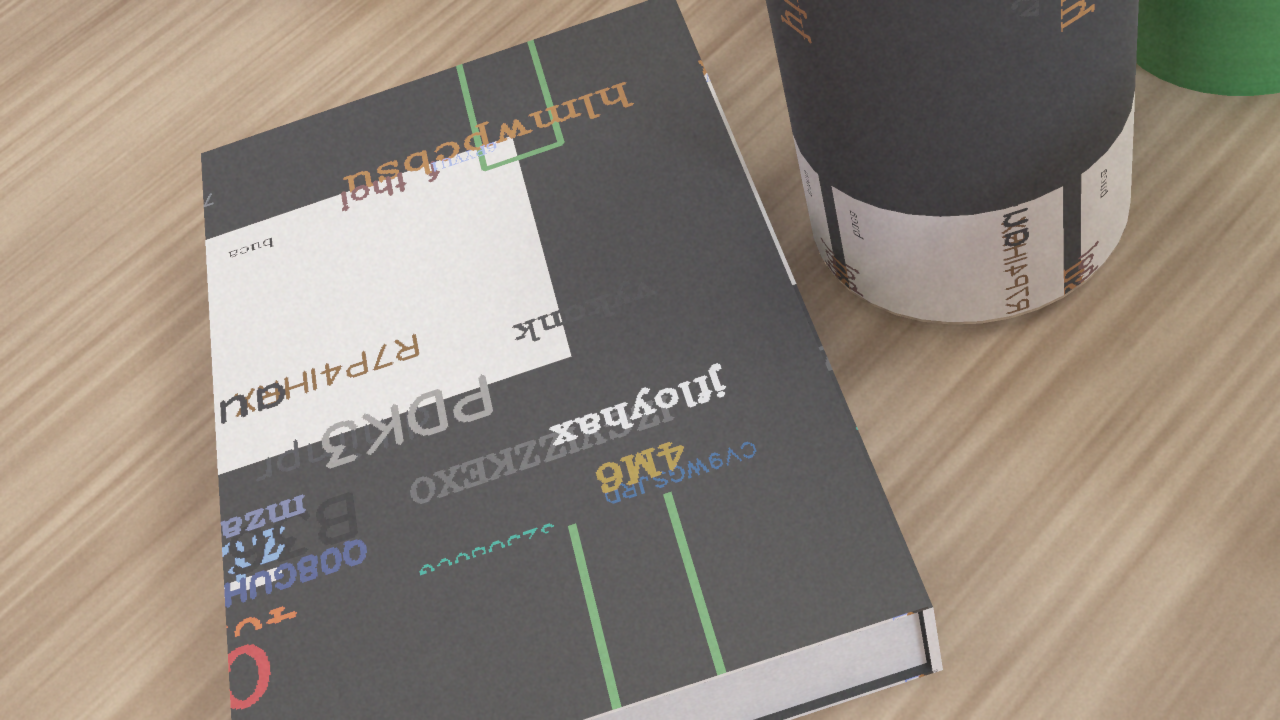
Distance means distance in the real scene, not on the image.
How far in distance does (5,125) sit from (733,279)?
27.1 centimetres

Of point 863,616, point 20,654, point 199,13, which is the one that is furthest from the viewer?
point 199,13

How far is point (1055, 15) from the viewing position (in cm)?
26.7

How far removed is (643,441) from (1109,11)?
122mm

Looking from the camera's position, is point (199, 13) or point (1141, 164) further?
point (199, 13)

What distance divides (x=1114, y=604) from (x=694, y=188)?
0.13m

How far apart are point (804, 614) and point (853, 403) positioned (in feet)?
0.23

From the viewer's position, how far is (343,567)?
0.987 feet

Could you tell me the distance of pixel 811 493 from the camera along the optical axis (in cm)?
28.6

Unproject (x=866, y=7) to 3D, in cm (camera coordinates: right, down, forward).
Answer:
(4.1, -6.4, 26.7)

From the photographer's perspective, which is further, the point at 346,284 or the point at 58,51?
the point at 58,51

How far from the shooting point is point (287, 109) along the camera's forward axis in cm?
44.2

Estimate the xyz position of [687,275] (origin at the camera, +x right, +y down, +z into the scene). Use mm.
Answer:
(11, -19, 329)

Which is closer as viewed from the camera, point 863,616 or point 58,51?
point 863,616

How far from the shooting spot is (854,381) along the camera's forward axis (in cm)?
33.3

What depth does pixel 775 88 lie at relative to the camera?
1.308 ft

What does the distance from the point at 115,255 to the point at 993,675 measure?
270 millimetres

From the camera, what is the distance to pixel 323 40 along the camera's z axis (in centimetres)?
45.9

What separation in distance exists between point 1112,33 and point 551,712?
6.53 inches

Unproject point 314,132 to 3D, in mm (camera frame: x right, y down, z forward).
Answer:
(-86, -60, 390)

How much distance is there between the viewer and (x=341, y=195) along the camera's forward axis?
0.37 metres

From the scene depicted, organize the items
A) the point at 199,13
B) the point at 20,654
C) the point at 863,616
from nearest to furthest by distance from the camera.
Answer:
the point at 863,616
the point at 20,654
the point at 199,13

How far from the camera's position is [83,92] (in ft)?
1.55
